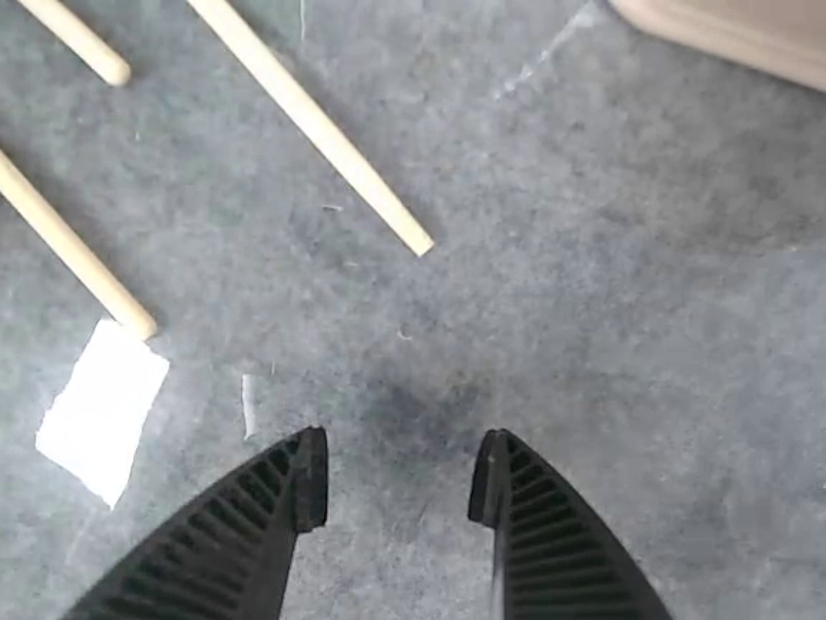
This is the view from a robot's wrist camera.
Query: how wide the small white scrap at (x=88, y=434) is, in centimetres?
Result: Looks like 1.9cm.
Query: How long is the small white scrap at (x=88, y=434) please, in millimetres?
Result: Around 35mm, longest side.
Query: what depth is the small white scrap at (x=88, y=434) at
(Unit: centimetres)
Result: The depth is 15.0cm.
